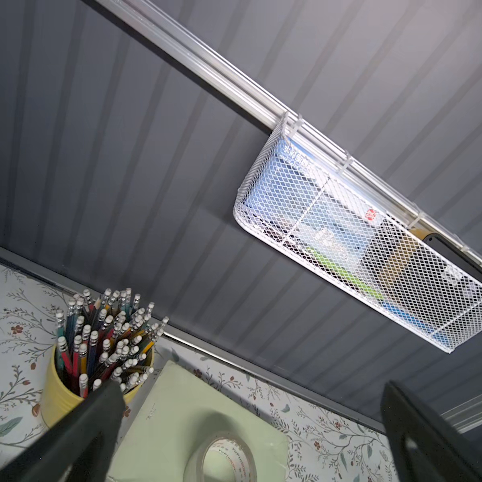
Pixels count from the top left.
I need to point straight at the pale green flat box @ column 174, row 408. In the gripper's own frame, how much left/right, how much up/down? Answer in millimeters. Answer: 124 millimeters left, 341 millimeters down
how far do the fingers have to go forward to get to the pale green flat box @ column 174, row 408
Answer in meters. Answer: 0.215 meters
